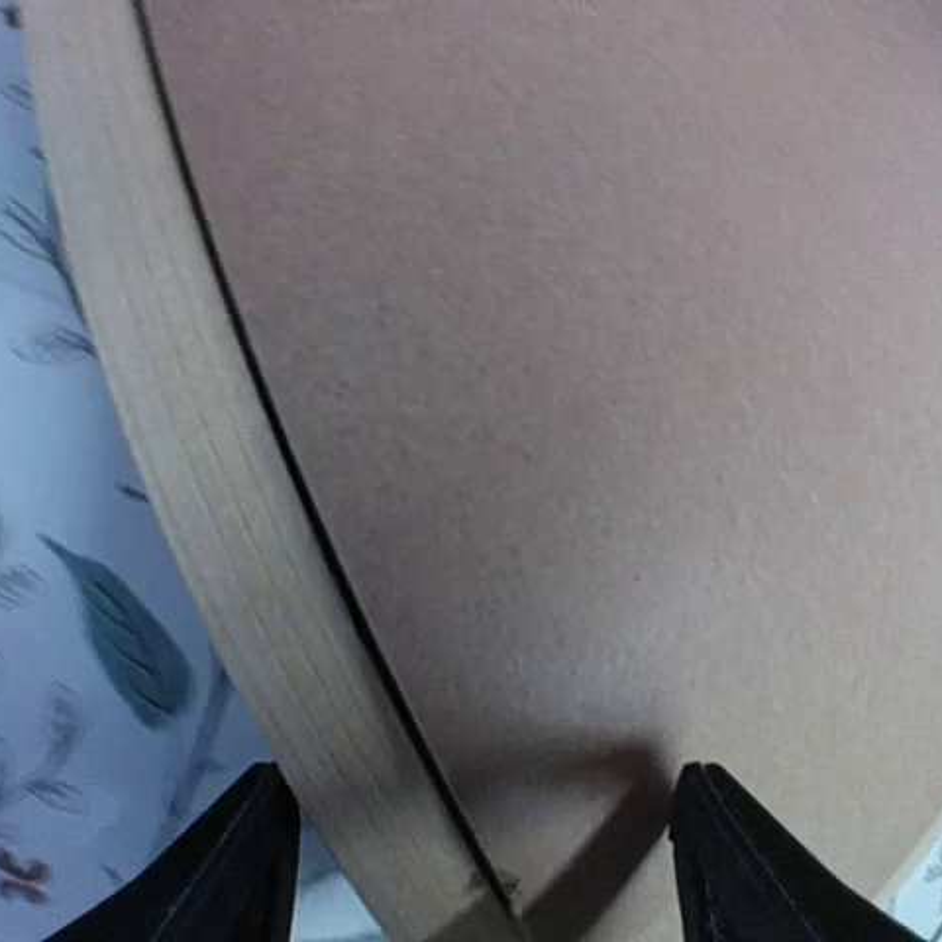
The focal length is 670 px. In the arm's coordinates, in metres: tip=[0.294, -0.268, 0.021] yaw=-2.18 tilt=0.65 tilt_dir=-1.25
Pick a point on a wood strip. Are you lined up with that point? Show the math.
Wood strip: at (218, 479)
Going straight down, the gripper lands at: (481, 794)
Gap right in the picture ≈ -0.037 m
Gap up in the picture ≈ 0.050 m
Picture right, in the arm's axes = (cos(yaw), sin(yaw)) = (cos(-2.18), sin(-2.18)) = (-0.572, -0.820)
Picture up, in the arm's axes = (-sin(yaw), cos(yaw)) = (0.820, -0.572)
Move = gap right × picture right + gap up × picture up = -0.037 × (-0.572, -0.820) + 0.050 × (0.820, -0.572) = (0.062, 0.002) m
New position = tip + move = (0.294, -0.268) + (0.062, 0.002) = (0.356, -0.266) m
Length of the move = √(0.062² + 0.002²) = 0.062 m
Lined up (within 0.02 m)? 0.062 ≥ 0.02, so no
